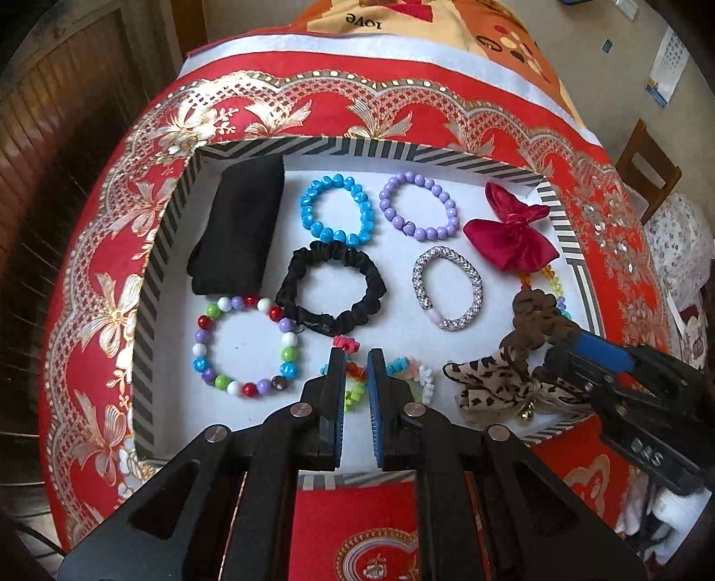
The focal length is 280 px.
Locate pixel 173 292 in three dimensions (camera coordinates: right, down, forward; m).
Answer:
(-0.118, 0.000, 0.153)

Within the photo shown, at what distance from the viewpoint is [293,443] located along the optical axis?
0.07 meters

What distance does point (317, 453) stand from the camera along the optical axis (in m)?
0.07

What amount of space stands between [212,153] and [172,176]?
6.3cm

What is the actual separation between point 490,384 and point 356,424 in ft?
0.28

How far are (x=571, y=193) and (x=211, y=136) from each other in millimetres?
446

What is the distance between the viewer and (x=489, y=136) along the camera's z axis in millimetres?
261

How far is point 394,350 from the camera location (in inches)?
6.64

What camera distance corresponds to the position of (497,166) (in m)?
0.21

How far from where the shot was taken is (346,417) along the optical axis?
15.0 cm

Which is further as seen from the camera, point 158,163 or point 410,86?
point 410,86

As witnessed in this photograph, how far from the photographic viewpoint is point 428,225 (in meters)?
0.21

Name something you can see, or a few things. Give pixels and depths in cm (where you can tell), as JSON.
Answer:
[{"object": "brown scrunchie", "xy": [536, 317], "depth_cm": 16.5}, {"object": "chair", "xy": [647, 165]}, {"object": "leopard-print bow", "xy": [496, 380], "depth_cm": 14.4}, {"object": "small coloured spiral bracelet", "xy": [393, 371]}]

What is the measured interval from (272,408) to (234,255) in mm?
92

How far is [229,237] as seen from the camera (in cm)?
15.2

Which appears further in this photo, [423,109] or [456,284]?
[423,109]

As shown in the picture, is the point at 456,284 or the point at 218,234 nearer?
the point at 218,234

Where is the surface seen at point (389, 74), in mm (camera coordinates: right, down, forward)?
(42, -252, 243)
